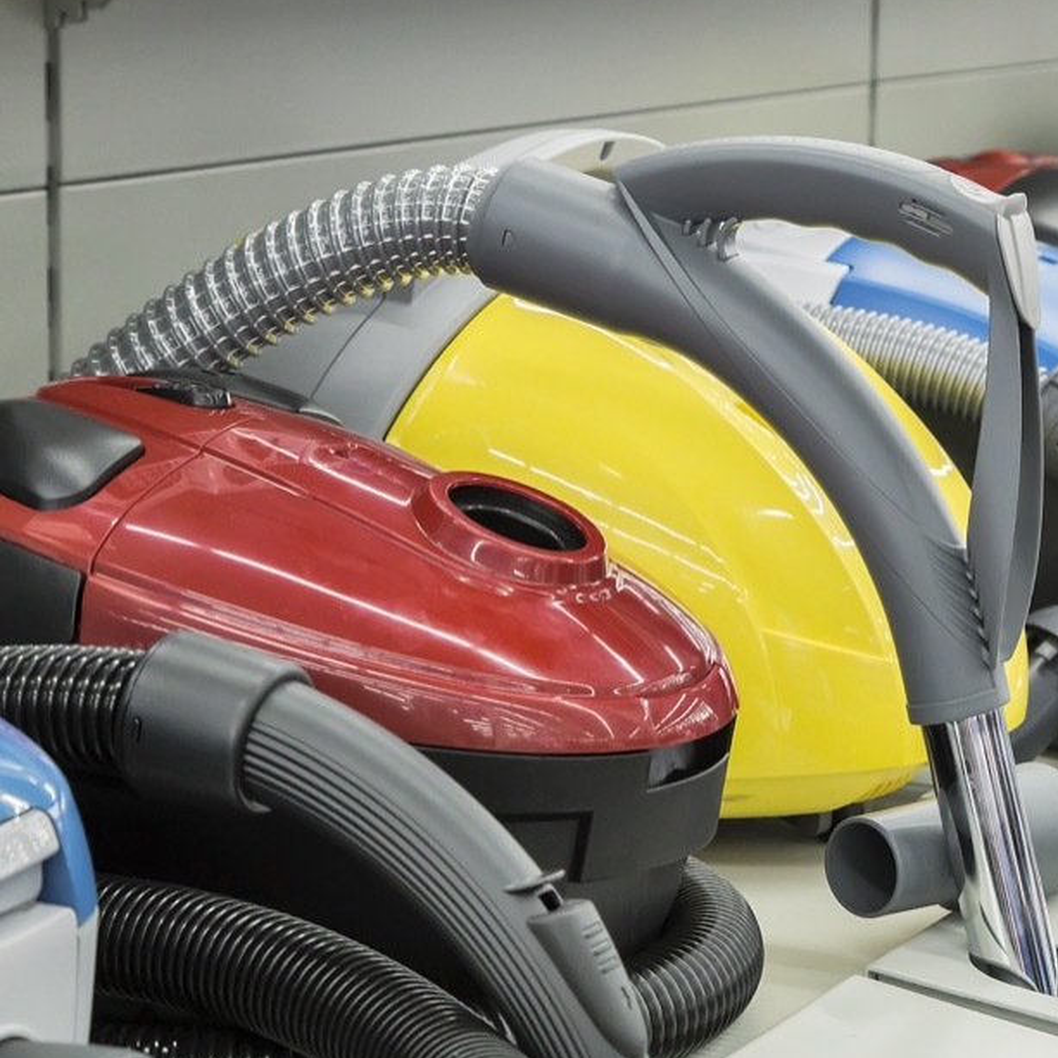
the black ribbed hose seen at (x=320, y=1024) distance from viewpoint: 131 cm
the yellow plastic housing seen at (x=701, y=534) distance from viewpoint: 161 cm
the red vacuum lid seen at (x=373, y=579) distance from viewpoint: 139 cm
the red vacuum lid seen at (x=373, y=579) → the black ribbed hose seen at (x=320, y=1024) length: 18 cm
